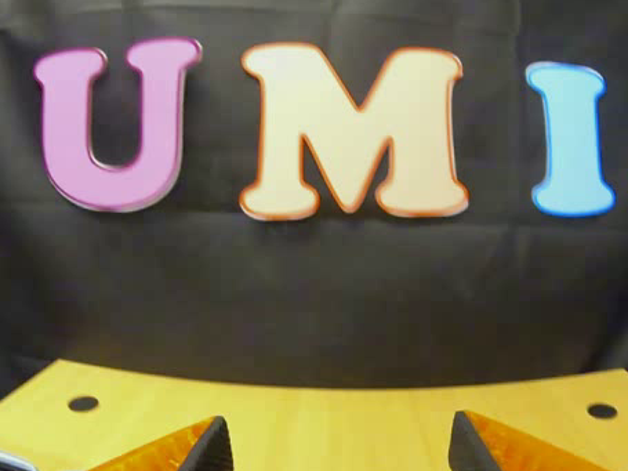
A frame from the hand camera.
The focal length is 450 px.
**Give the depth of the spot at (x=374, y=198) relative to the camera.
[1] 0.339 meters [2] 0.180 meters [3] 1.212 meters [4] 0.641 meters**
4

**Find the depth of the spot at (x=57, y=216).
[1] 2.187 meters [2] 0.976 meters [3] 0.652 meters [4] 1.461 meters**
3

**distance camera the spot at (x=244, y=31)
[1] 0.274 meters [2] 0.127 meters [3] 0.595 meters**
3

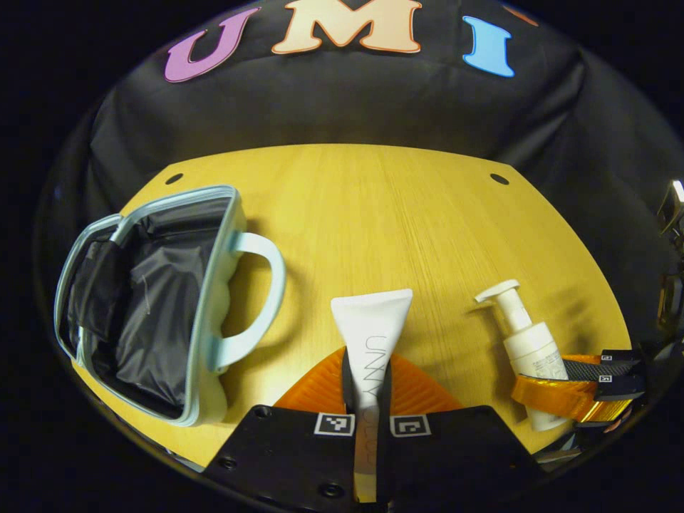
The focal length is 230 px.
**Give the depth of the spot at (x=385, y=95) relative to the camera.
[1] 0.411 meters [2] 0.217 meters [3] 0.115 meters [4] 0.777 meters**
1

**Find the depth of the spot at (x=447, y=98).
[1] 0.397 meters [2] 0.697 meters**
1

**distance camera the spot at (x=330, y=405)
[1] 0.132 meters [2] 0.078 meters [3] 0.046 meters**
2

